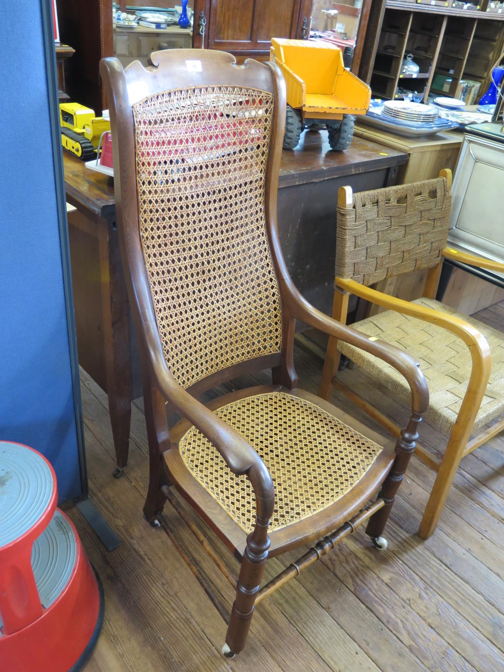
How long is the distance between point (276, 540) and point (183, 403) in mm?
325

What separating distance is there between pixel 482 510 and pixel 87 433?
1293 mm

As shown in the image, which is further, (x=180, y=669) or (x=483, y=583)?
(x=483, y=583)

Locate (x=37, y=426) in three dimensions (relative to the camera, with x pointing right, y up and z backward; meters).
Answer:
(-0.53, -0.22, -1.35)

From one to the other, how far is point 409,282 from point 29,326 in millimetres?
1535

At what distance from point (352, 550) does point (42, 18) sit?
57.3 inches

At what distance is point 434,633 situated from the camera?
136cm

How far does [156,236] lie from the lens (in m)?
1.21

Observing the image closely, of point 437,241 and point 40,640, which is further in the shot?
point 437,241

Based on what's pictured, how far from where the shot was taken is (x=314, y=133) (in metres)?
2.02

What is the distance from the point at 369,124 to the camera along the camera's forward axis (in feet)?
6.86

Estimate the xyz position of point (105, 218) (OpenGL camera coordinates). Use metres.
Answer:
(-0.34, 0.28, -1.29)

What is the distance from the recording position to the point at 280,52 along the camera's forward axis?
69.1 inches

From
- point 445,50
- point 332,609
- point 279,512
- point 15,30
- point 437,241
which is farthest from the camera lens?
point 445,50

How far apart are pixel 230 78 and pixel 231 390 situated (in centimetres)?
116

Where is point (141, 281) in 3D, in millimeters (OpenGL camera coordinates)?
(-235, 116, -1164)

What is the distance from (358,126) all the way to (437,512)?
141cm

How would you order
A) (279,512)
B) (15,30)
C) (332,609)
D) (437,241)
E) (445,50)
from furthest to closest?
1. (445,50)
2. (437,241)
3. (332,609)
4. (279,512)
5. (15,30)

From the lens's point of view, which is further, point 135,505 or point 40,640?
point 135,505

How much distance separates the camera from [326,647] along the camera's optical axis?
1.31 meters

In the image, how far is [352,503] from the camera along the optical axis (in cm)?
118

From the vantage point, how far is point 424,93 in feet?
12.7

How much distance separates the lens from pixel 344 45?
356 cm
